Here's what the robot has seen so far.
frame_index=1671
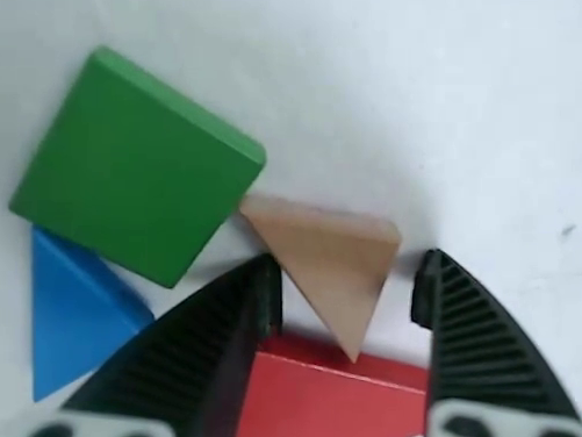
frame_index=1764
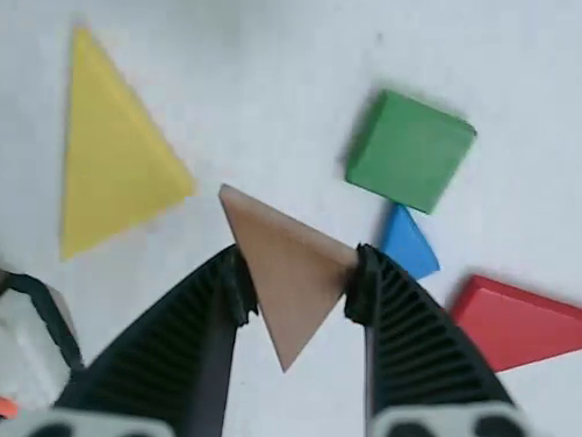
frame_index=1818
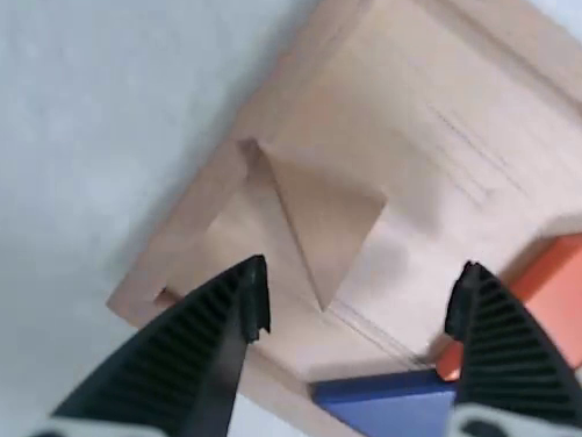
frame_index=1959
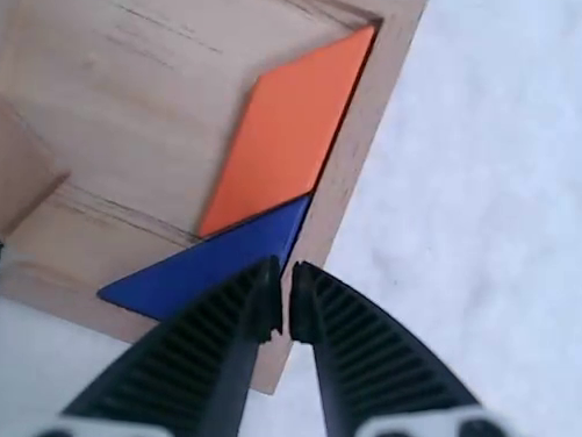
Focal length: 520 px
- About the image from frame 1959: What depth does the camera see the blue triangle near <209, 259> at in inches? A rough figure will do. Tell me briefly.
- The distance between the lens and the blue triangle near <209, 259> is 6 inches.
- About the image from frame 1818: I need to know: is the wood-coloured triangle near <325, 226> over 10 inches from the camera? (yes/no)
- No.
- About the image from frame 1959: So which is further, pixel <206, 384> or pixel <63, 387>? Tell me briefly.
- Of pixel <206, 384> and pixel <63, 387>, the camera is farther from pixel <63, 387>.
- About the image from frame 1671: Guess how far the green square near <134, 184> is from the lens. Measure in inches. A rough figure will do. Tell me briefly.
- The distance from the camera to the green square near <134, 184> is 5 inches.
